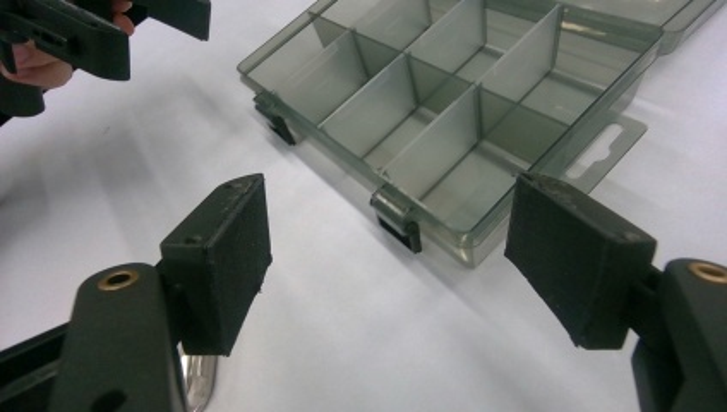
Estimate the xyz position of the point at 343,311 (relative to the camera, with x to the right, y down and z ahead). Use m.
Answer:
(-0.009, 0.051, 0.181)

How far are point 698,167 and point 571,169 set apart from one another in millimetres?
71

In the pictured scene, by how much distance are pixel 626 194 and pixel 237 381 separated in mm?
203

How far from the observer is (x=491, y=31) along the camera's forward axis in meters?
0.234

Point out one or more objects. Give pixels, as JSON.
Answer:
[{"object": "box", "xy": [446, 103]}]

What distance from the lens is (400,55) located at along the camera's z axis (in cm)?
20.0

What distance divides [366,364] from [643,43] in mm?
193

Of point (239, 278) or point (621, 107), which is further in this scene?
point (621, 107)

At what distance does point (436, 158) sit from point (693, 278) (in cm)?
13.2

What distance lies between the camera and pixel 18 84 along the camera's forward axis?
235 mm

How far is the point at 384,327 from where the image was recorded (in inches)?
6.74

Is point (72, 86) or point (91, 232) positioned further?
point (72, 86)

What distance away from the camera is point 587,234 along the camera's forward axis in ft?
0.239

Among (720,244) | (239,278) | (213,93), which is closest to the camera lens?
(239,278)

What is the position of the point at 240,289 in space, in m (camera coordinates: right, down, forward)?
(-0.027, 0.018, 0.084)

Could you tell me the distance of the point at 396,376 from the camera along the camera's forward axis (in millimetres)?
159

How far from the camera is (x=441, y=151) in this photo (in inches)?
7.33

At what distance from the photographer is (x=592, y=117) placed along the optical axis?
153 millimetres
